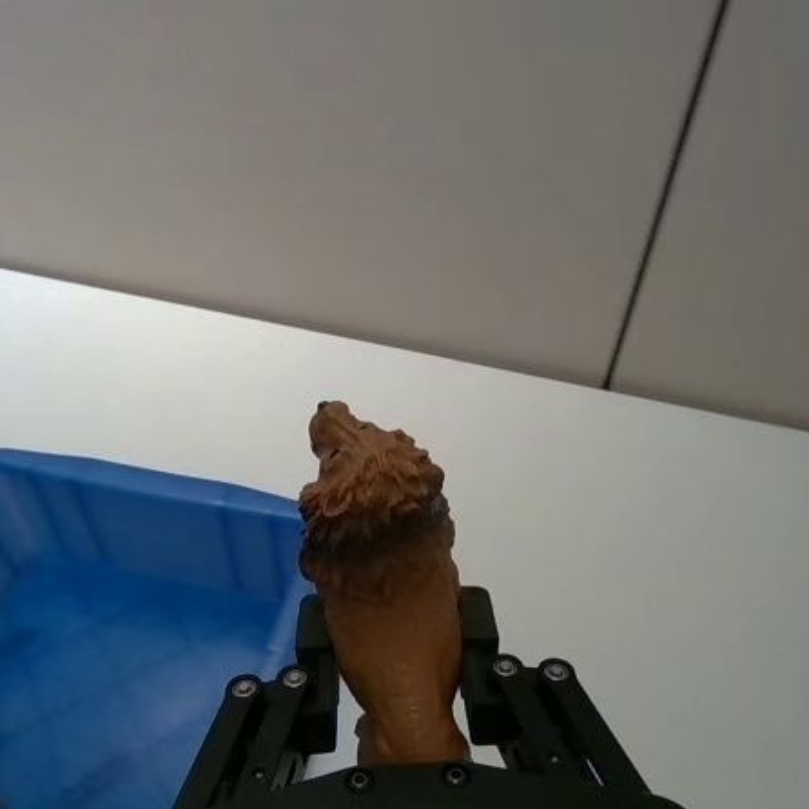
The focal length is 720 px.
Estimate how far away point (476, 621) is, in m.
0.155
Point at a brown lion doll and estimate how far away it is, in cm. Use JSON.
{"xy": [380, 526], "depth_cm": 14.9}
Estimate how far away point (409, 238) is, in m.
0.478
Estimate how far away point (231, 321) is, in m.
0.544
